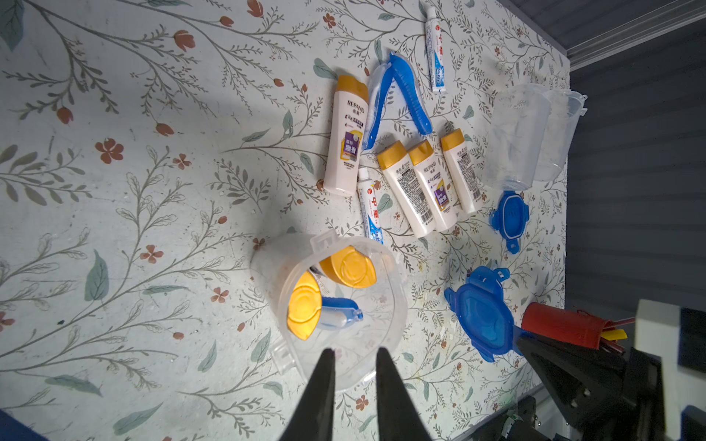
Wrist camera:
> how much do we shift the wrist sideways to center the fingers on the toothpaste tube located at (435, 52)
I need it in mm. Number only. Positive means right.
+116
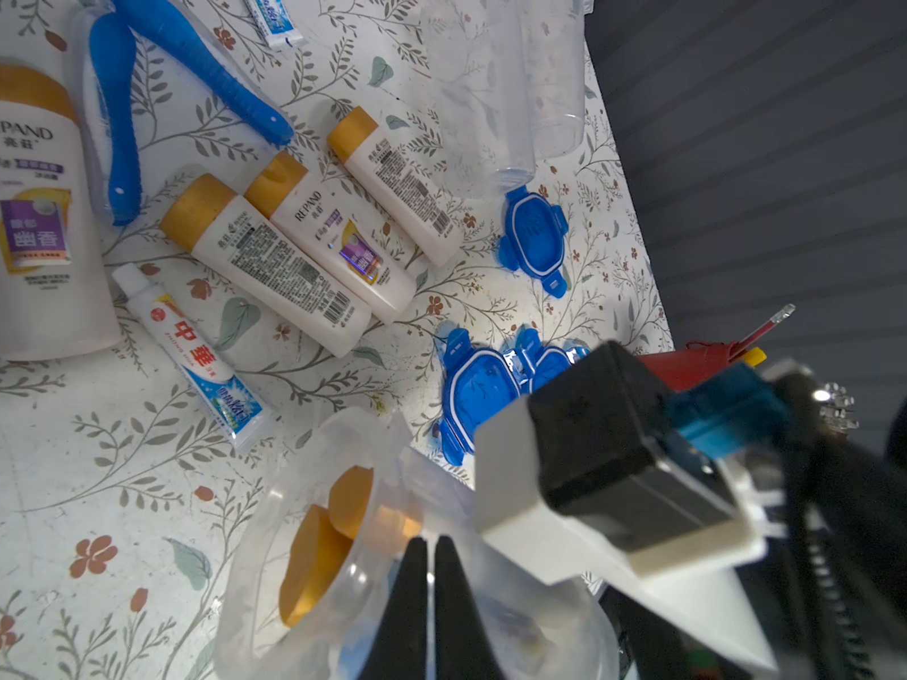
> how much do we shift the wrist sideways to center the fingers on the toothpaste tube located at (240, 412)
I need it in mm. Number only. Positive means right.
-100
